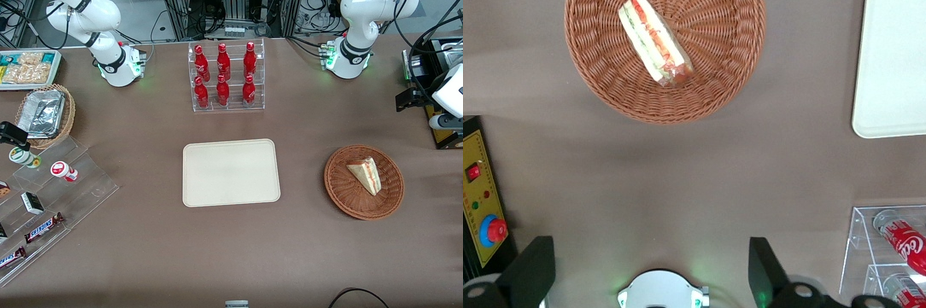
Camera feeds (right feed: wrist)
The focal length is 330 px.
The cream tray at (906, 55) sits 54.0 centimeters from the camera.
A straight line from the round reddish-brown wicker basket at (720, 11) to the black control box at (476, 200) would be 51.8 centimeters long.
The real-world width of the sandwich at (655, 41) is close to 5.5 centimeters.
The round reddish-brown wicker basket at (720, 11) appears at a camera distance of 51.2 centimeters.
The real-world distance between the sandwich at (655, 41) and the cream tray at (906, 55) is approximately 41.6 centimeters.
